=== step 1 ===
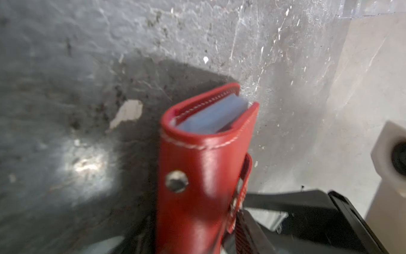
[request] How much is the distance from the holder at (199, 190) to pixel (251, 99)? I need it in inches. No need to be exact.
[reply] I get 4 inches.
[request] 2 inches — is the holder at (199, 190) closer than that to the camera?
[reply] no
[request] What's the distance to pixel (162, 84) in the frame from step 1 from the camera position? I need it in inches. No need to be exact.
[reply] 3 inches, roughly.
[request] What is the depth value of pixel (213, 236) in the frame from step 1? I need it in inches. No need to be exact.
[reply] Close to 3 inches.
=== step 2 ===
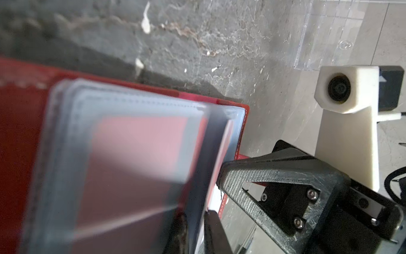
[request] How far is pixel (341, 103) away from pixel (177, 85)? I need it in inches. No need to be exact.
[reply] That's roughly 5 inches.
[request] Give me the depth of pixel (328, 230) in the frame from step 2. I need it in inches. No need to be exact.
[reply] 6 inches, roughly.
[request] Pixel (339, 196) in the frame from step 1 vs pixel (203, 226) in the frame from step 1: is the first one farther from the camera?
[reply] yes
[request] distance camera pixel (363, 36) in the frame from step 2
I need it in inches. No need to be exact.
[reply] 24 inches, roughly.
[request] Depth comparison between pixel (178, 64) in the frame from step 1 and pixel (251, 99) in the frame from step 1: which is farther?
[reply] Pixel (251, 99) in the frame from step 1 lies farther out.
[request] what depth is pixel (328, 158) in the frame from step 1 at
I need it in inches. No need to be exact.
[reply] Its depth is about 24 inches.
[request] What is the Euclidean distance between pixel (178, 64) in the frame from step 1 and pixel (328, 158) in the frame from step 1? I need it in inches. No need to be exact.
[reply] Somewhere around 26 inches.
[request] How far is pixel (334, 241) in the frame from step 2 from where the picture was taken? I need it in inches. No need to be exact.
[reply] The depth is 6 inches.
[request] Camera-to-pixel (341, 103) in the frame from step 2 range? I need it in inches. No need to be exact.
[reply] 6 inches from the camera.
